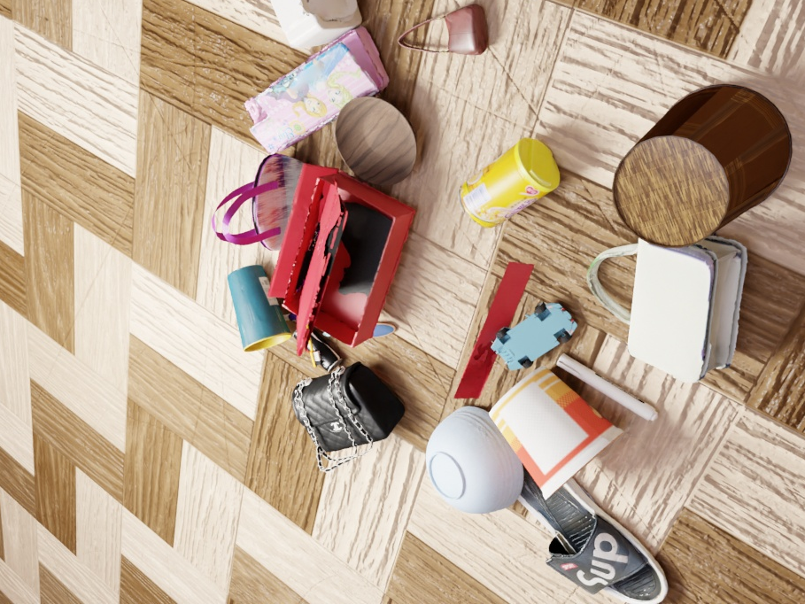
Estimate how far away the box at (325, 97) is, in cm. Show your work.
Endpoints: (250, 132), (378, 52)
Physical size ≈ 19.8 cm
Apparent size = √((378 − 250)² + (132 − 52)²) = 151 px
Focal length ≈ 810 px
Distance from the camera = focal length × physical size ÷ apparent size = 810 × 19.8 ÷ 151 = 106.2 cm
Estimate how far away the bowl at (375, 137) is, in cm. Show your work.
Endpoints: (377, 97), (377, 188)
Physical size ≈ 11.6 cm
Apparent size = 188 − 97 = 91 px
Distance from the camera = focal length × physical size ÷ apparent size = 810 × 11.6 ÷ 91 = 103.3 cm
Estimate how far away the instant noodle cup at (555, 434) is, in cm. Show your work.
Endpoints: (514, 385), (584, 466)
Physical size ≈ 13.2 cm
Apparent size = √((584 − 514)² + (466 − 385)²) = 107 px
Distance from the camera = focal length × physical size ÷ apparent size = 810 × 13.2 ÷ 107 = 99.9 cm
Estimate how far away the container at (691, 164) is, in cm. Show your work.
Endpoints: (769, 100), (635, 235)
Physical size ≈ 17.8 cm
Apparent size = √((769 − 635)² + (235 − 100)²) = 190 px
Distance from the camera = focal length × physical size ÷ apparent size = 810 × 17.8 ÷ 190 = 75.9 cm
